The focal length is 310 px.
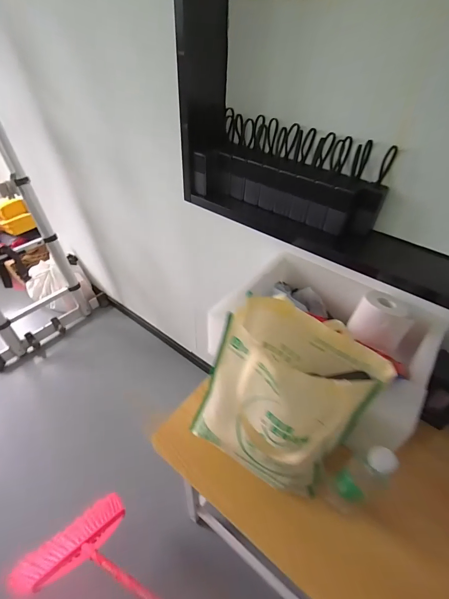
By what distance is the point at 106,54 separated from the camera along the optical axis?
995 millimetres

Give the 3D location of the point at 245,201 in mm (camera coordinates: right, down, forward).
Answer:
(66, -302, 960)

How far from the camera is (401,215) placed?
78.1 cm

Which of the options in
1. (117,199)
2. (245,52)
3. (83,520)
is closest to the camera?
(245,52)

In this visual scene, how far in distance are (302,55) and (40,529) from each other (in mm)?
2261

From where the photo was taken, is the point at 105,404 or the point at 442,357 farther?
the point at 105,404

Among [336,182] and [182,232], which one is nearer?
[336,182]

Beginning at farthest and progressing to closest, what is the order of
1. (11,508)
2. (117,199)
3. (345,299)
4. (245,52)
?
(11,508)
(117,199)
(245,52)
(345,299)

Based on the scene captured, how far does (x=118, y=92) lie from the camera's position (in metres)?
1.04

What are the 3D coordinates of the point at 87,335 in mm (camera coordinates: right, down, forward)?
(-776, 202, 1755)

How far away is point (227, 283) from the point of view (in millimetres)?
1119

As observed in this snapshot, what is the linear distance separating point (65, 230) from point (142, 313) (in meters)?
0.68

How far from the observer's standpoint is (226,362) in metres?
0.52

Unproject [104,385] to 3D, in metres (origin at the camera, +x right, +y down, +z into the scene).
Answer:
(-0.714, 0.513, 1.842)

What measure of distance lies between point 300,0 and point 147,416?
197.5cm

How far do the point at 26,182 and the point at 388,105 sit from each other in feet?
4.83

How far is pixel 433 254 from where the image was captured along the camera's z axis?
2.533 ft

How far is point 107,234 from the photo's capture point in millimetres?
1417

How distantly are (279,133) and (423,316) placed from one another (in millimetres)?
609

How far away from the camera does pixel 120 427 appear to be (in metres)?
1.86

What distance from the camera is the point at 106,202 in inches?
51.10

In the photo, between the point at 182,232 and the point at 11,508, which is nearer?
the point at 182,232

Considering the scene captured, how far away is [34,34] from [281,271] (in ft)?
3.86
